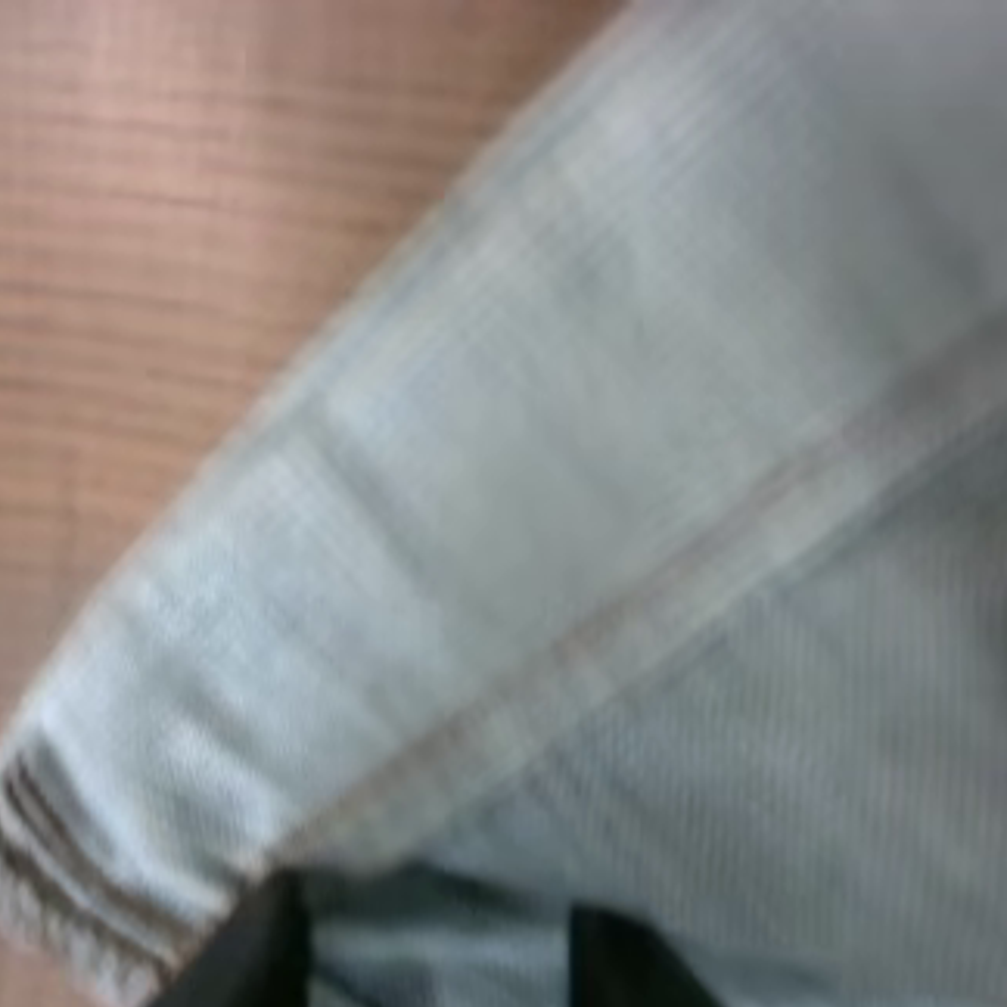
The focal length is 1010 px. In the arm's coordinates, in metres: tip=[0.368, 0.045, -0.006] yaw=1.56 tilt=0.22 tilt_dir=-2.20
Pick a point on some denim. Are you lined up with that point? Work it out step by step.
Denim: at (778, 579)
Spot straight below the gripper: (446, 894)
Error right in the picture ≈ 0.028 m
Error up in the picture ≈ 0.034 m
Picture right, in the arm's axes = (cos(yaw), sin(yaw)) = (cos(1.56), sin(1.56)) = (0.011, 1.000)
Picture up, in the arm's axes = (-sin(yaw), cos(yaw)) = (-1.000, 0.011)
Move = error right * picture right + error up * picture up = 0.028 * (0.011, 1.000) + 0.034 * (-1.000, 0.011) = (-0.034, 0.028) m
Target = tip + move = (0.368, 0.045) + (-0.034, 0.028) = (0.334, 0.073) m
Length of the move = sqrt((-0.034)^2 + 0.028^2) = 0.044 m
Lined up (within 0.02 m)? 0.044 >= 0.02, so no
